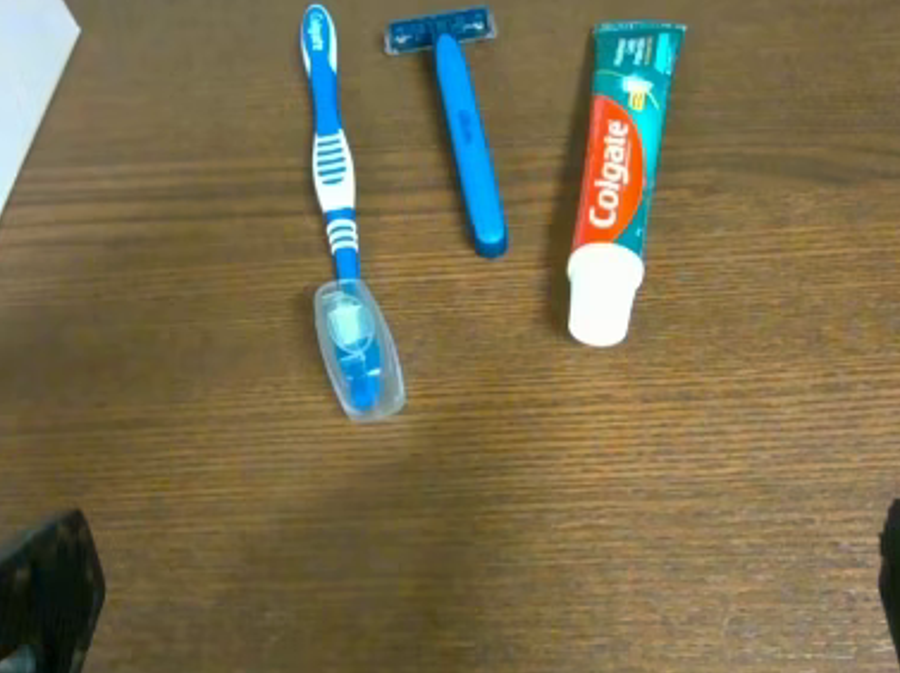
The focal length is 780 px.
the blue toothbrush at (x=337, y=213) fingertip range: 6.7 inches
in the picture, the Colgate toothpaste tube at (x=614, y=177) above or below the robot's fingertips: above
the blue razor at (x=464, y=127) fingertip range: 7.4 inches
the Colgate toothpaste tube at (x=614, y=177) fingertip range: 6.3 inches
